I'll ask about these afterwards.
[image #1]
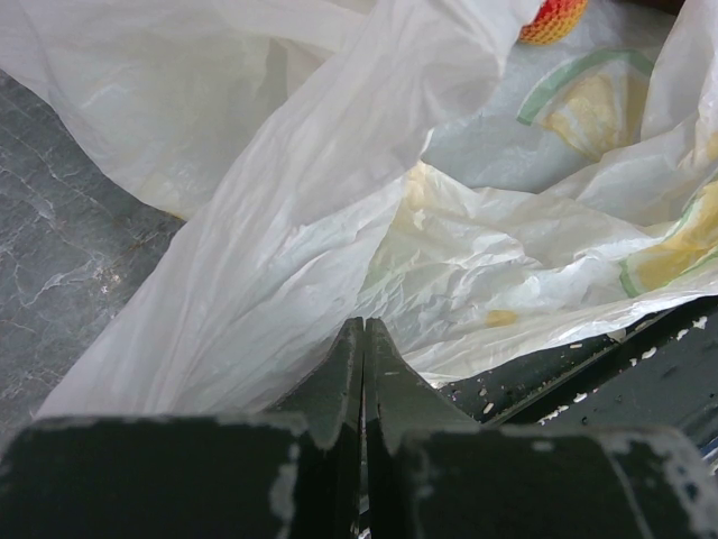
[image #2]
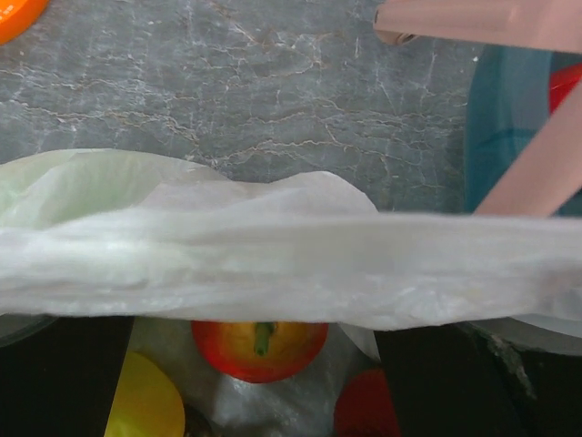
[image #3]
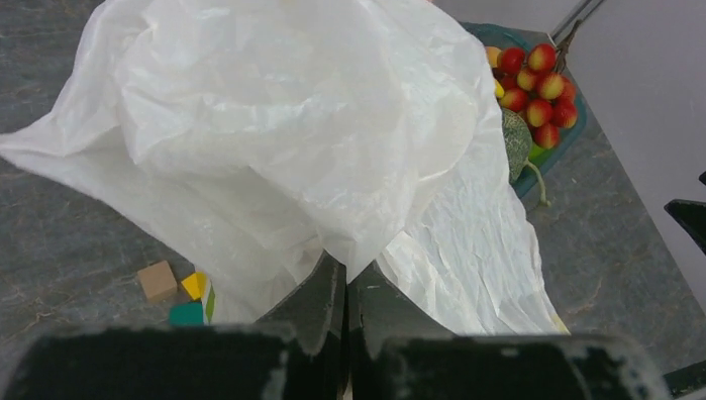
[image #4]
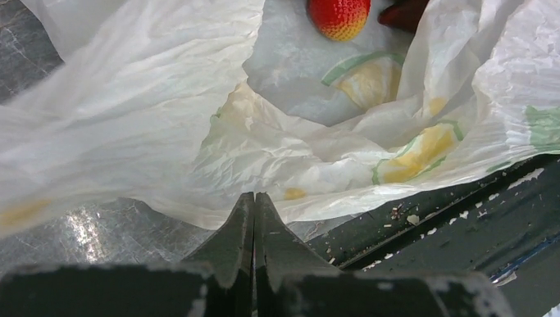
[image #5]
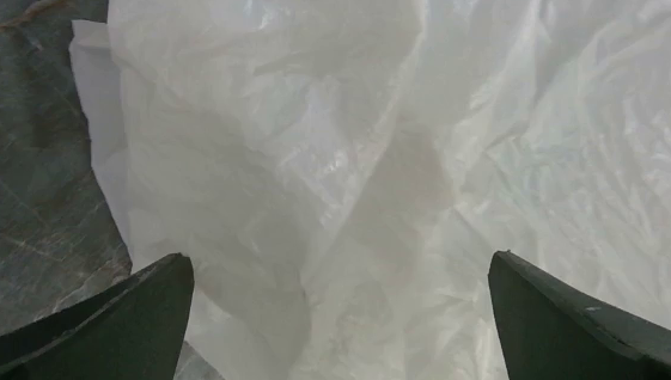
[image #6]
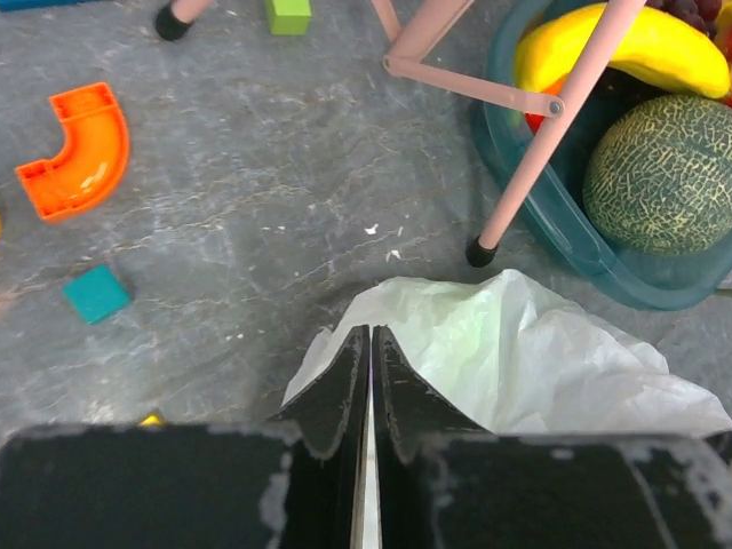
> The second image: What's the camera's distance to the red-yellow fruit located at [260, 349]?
approximately 5.5 inches
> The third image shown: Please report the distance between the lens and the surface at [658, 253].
approximately 29.8 inches
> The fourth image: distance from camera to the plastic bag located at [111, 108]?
approximately 5.4 inches
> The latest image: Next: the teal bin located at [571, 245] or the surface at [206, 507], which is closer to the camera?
the surface at [206, 507]
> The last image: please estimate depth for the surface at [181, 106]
approximately 12.8 inches
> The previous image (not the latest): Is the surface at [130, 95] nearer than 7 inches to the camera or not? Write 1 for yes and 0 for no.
1
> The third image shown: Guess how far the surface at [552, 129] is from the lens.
approximately 24.8 inches
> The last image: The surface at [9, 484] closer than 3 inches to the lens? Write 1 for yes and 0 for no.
1
